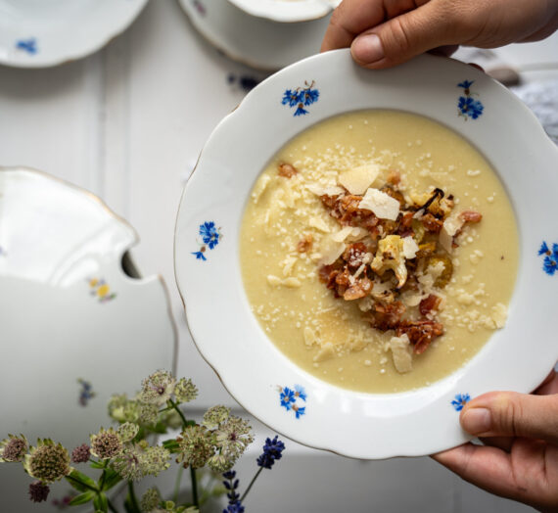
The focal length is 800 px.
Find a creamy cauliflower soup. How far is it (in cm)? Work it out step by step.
Position in the image: (379, 252)
Endpoints: (338, 116), (420, 385)
Apparent size = sqrt((420 - 338)**2 + (385 - 116)**2) = 281 px
True size ~ 18.0 cm
Depth = focal length * true size / apparent size = 800 * 18.0 / 281 = 51.2 cm
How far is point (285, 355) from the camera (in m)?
0.527
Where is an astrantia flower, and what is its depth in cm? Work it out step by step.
Position in the image: (47, 461)
Endpoints: (24, 459), (69, 463)
Apparent size = sqrt((69 - 24)**2 + (463 - 459)**2) = 45 px
True size ~ 2.3 cm
Depth = focal length * true size / apparent size = 800 * 2.3 / 45 = 40.9 cm
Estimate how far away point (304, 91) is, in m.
0.507
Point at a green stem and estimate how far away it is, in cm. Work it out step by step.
Position in the image: (191, 469)
Endpoints: (171, 399), (199, 508)
Apparent size = sqrt((199 - 171)**2 + (508 - 399)**2) = 113 px
True size ~ 6.9 cm
Depth = focal length * true size / apparent size = 800 * 6.9 / 113 = 48.8 cm
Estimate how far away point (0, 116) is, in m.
0.634
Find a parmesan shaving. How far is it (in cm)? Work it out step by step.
Position in the image: (359, 178)
Endpoints: (344, 186), (379, 168)
Apparent size = sqrt((379 - 344)**2 + (186 - 168)**2) = 39 px
True size ~ 2.5 cm
Depth = focal length * true size / apparent size = 800 * 2.5 / 39 = 51.3 cm
